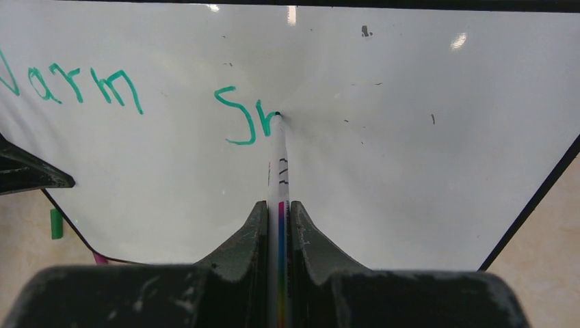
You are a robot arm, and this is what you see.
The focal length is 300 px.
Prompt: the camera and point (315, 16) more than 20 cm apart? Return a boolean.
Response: False

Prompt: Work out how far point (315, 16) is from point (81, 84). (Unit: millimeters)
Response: 164 mm

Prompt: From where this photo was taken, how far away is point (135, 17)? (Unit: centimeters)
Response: 15.7 cm

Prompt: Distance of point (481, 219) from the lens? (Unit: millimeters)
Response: 203 mm

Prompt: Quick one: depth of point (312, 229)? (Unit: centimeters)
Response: 10.2 cm

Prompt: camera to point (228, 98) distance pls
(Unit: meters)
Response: 0.180 m

